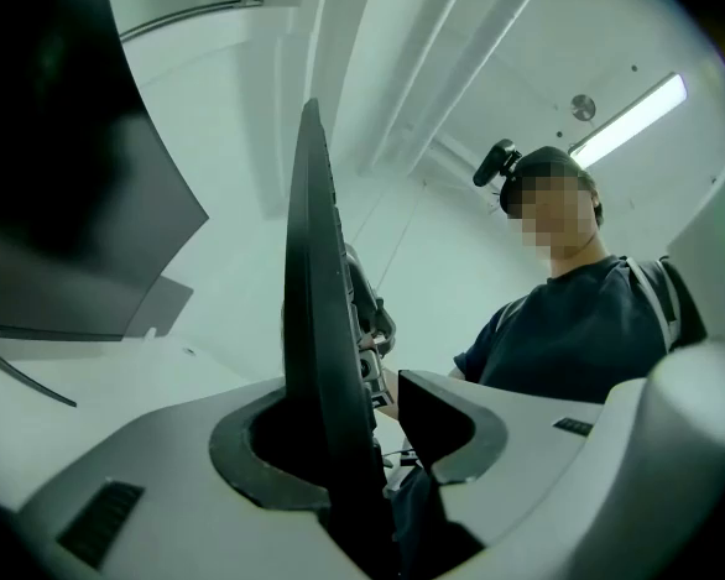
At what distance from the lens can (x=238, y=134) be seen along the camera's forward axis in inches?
18.23

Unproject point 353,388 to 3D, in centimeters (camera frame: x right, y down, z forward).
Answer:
(-0.3, 3.7, 6.4)

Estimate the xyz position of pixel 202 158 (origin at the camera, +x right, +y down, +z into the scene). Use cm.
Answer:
(-49.2, -40.1, 38.8)

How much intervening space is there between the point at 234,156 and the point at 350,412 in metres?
0.82

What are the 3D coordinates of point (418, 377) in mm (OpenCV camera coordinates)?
(31, 49, 97)

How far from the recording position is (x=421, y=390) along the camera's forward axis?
86mm

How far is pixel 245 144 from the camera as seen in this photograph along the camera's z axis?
0.52 m

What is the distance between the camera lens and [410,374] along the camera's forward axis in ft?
0.33

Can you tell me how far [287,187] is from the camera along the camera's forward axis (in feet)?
2.84

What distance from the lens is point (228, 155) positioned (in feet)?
1.55

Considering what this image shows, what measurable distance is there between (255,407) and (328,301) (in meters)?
0.05

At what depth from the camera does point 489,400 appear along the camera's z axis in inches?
2.49

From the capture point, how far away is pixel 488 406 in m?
0.06

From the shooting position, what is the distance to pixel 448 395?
0.244 feet
